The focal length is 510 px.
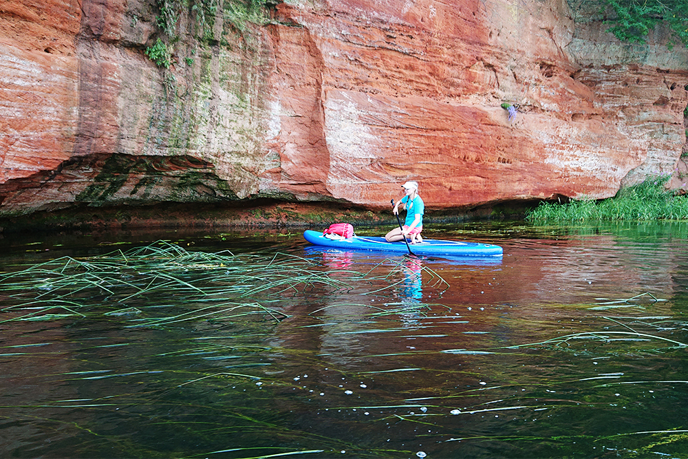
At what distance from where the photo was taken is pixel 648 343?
3385 millimetres

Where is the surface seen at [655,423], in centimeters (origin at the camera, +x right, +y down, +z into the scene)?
(141, 88, 229)

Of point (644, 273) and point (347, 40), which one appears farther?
point (347, 40)

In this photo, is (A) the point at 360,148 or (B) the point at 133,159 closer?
(B) the point at 133,159

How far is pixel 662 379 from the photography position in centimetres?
277

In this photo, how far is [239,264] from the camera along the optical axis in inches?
260

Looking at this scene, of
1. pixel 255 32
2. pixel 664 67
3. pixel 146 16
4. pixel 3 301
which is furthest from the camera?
pixel 664 67

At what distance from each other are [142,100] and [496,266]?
729cm

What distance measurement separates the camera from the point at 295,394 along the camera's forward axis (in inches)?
103

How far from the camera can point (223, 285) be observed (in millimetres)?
5332

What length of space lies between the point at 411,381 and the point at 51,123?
8377 millimetres

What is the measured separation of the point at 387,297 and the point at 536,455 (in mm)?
2843

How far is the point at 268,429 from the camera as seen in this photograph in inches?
88.3

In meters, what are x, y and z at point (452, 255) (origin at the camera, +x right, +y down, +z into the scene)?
(1.72, 0.42, 8.07)

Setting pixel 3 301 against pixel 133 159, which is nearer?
pixel 3 301

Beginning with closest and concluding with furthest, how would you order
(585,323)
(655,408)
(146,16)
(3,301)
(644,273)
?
1. (655,408)
2. (585,323)
3. (3,301)
4. (644,273)
5. (146,16)

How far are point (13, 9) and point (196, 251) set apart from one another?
16.1 ft

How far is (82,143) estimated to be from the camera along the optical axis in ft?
29.8

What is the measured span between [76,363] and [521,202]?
16682 mm

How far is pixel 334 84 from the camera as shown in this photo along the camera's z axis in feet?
43.1

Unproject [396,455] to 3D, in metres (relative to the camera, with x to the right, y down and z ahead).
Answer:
(0.21, 0.91, 2.04)

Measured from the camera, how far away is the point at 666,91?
18.5 metres

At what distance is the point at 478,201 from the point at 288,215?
5.93 m
